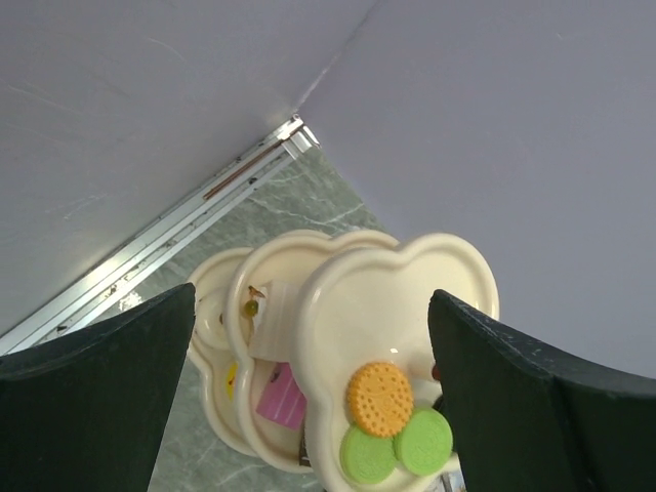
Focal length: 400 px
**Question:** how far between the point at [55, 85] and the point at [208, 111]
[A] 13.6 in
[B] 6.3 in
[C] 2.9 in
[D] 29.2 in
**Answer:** [B]

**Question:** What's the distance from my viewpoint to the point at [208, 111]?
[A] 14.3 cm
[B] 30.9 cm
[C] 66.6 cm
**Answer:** [B]

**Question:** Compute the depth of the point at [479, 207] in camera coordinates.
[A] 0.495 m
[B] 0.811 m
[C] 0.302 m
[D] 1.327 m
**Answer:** [A]

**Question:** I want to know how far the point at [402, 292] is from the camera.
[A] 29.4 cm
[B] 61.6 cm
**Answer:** [A]

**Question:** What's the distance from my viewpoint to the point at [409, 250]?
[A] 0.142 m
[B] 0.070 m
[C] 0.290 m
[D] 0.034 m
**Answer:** [C]

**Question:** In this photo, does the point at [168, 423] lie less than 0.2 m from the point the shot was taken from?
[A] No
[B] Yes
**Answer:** [A]

